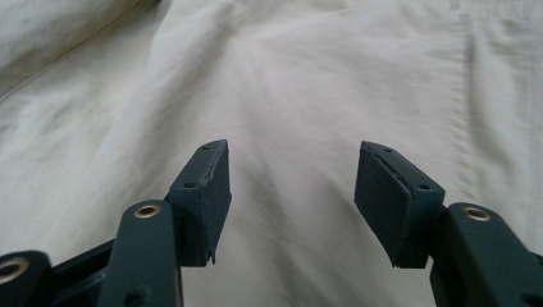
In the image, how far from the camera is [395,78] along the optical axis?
156mm

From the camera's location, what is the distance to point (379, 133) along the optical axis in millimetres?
140

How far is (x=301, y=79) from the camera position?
0.509ft

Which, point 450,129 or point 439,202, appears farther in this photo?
point 450,129

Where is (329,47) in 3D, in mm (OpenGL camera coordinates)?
(35, 63, -165)

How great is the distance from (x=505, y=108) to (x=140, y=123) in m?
0.193

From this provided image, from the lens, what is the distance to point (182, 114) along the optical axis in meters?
0.149

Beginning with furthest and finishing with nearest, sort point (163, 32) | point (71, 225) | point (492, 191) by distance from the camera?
point (163, 32)
point (492, 191)
point (71, 225)

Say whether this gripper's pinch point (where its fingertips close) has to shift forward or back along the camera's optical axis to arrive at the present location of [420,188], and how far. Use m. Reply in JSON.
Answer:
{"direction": "back", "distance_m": 0.040}

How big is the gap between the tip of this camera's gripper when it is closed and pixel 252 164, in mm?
28

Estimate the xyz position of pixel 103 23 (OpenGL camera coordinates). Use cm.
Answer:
(-10.9, 8.5, -18.0)

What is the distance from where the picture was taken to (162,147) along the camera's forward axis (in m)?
0.138

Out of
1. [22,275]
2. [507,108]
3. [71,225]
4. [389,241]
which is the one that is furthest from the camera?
[507,108]

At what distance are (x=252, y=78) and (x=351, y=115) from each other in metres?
0.058

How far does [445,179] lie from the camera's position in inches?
5.06

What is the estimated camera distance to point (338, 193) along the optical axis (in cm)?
12.6

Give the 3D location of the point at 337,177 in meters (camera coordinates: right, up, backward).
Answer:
(0.031, -0.011, -0.129)

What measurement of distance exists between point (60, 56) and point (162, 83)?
0.253ft

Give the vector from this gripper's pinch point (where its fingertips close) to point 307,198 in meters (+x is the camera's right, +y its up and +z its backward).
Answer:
(0.008, -0.014, -0.013)

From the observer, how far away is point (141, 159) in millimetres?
127

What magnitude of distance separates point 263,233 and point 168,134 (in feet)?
0.231

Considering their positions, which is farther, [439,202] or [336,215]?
[336,215]

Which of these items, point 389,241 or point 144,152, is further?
point 144,152

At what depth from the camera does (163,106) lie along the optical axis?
0.147 meters

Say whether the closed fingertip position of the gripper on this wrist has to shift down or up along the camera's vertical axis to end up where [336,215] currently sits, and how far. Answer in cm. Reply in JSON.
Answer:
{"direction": "down", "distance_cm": 1.9}

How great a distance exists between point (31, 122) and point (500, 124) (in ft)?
0.820

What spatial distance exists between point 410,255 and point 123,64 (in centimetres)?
17.9
